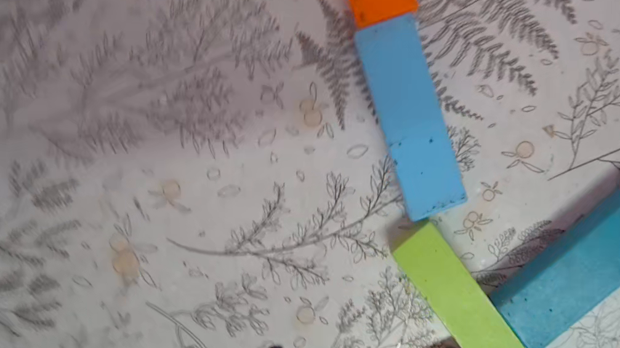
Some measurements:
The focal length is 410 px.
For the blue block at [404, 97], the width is 28 millimetres.
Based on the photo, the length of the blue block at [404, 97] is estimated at 86 millimetres.
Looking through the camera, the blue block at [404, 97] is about 189 millimetres away.
